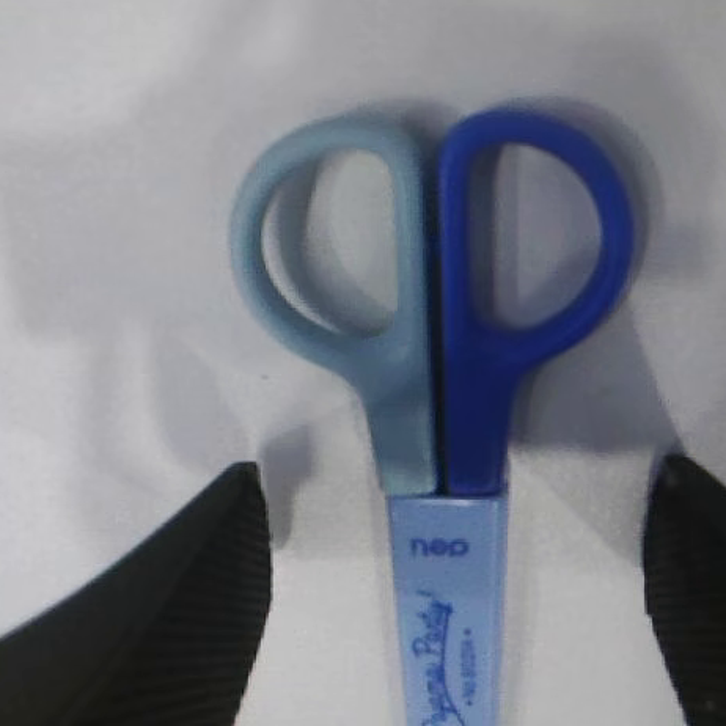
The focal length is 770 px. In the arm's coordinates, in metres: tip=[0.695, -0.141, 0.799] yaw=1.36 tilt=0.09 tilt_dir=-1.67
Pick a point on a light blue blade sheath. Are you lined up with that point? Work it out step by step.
Light blue blade sheath: pixel (448, 585)
Spot straight below the gripper: (453, 480)
Gap right in the picture ≈ 0.000 m
Gap up in the picture ≈ -0.013 m
Picture right, in the arm's axes = (cos(yaw), sin(yaw)) = (cos(1.36), sin(1.36)) = (0.209, 0.978)
Picture up, in the arm's axes = (-sin(yaw), cos(yaw)) = (-0.978, 0.209)
Move = gap right × picture right + gap up × picture up = 0.000 × (0.209, 0.978) + (-0.013) × (-0.978, 0.209) = (0.013, -0.003) m
Goal = tip + move = (0.695, -0.141) + (0.013, -0.003) = (0.708, -0.144) m
Distance to move = √(0.013² + (-0.003)²) = 0.013 m
Lined up (within 0.02 m)? 0.013 < 0.02, so yes
